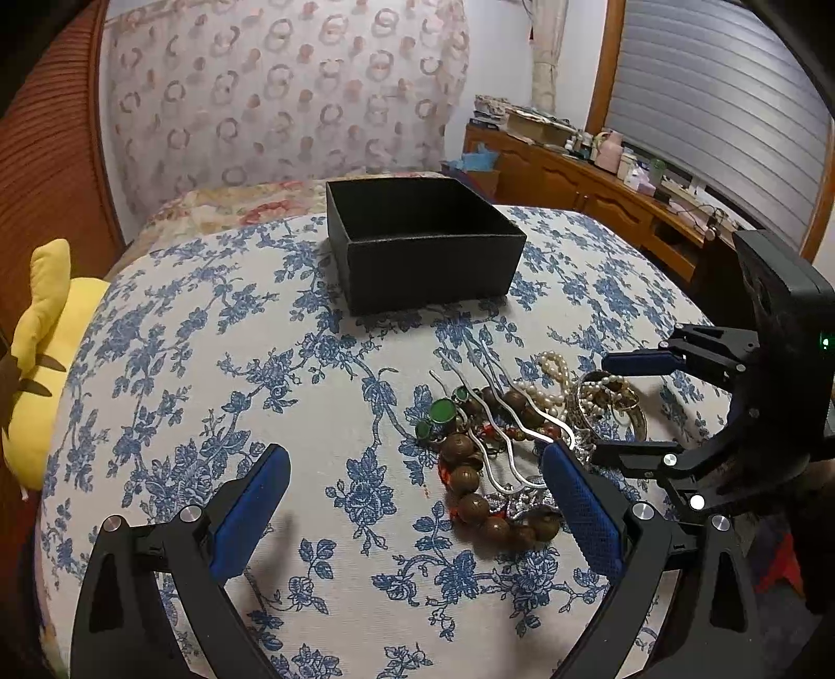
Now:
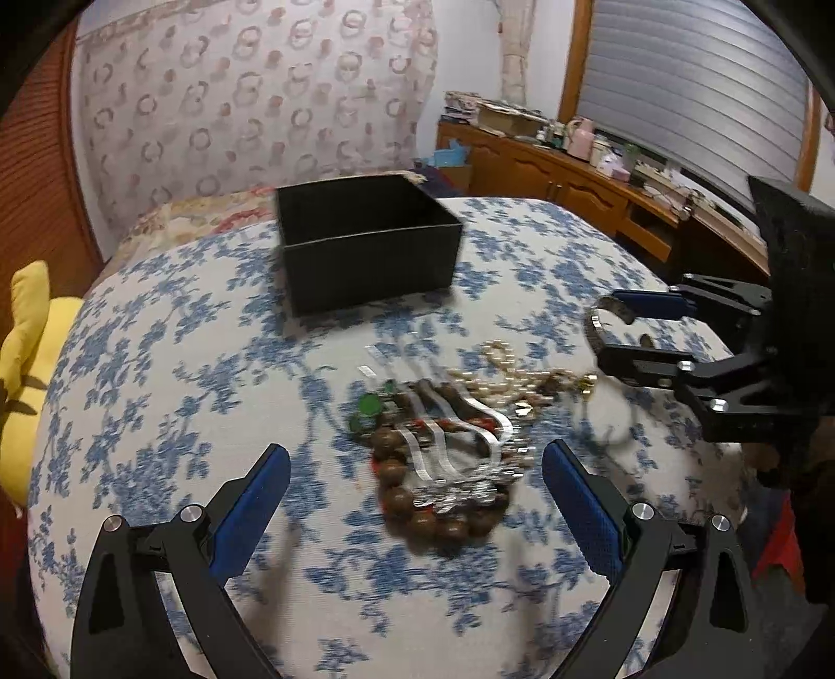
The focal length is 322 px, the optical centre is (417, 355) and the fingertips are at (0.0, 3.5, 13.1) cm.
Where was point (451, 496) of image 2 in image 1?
[520, 503]
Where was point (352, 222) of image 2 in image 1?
[406, 222]
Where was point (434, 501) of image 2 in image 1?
[504, 507]
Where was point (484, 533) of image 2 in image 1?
[548, 538]
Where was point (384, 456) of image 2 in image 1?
[457, 462]
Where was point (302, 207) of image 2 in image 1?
[360, 203]
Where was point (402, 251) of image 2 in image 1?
[466, 257]
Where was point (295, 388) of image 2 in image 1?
[357, 389]
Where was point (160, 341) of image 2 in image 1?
[201, 330]
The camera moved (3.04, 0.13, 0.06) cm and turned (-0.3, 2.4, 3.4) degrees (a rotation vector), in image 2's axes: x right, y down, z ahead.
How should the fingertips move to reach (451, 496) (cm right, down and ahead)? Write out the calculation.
Same point in image 1: (520, 503)
Lens distortion: too large to triangulate
Depth ~ 12.9 cm
Right of the camera ~ 1.5 cm
Down from the camera ~ 6.1 cm
Offset = (right, down, depth) - fingertips = (1.5, 6.1, 12.9) - (0.0, 3.5, 13.1) = (1.5, 2.6, -0.2) cm
Is that point where the fingertips would close? no
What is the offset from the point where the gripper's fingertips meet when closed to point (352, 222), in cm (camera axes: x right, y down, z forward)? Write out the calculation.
Same point in image 1: (406, 222)
Lens distortion: too large to triangulate
Depth ~ 29.4 cm
Right of the camera ~ -6.4 cm
Down from the camera ~ -13.1 cm
Offset = (right, down, depth) - fingertips = (-6.4, -13.1, 29.4) - (0.0, 3.5, 13.1) = (-6.4, -16.6, 16.3) cm
Is that point where the fingertips would close? no
